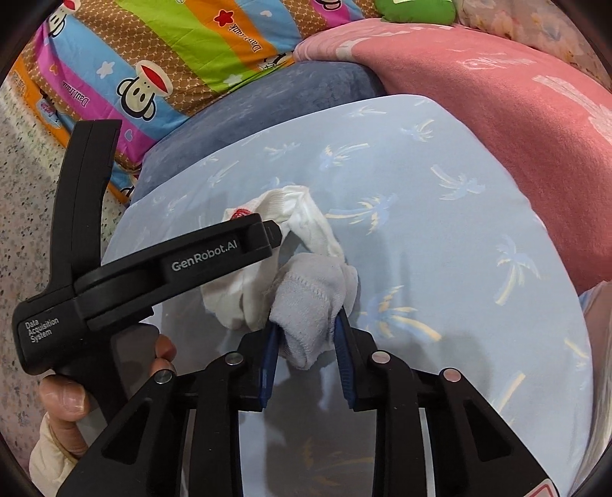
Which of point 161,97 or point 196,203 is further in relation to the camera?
point 161,97

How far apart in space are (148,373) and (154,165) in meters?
0.583

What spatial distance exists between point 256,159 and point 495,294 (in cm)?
28.6

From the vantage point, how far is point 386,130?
0.736 feet

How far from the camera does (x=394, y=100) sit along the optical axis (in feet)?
0.852

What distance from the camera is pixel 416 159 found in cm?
18.8

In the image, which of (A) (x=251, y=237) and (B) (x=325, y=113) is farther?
(B) (x=325, y=113)

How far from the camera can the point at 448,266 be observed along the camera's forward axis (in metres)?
0.131

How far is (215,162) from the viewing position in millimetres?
327

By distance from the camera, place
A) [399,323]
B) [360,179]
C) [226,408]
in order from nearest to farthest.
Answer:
[226,408]
[399,323]
[360,179]

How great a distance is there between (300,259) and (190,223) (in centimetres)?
20.5

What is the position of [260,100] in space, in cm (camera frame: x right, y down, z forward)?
(-11.8, -39.1, 49.1)

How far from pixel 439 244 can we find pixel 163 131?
89.6 centimetres

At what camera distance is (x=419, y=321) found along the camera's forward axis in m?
0.122

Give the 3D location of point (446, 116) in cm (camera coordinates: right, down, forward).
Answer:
(16.6, -16.9, 21.2)

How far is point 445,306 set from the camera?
12.0 centimetres

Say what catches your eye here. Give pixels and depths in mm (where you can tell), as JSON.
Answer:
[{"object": "glove", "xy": [301, 218], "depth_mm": 158}, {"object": "striped monkey-print pillow", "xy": [172, 50]}, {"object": "grey sock", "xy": [306, 306], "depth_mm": 98}]

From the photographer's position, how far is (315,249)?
155 mm
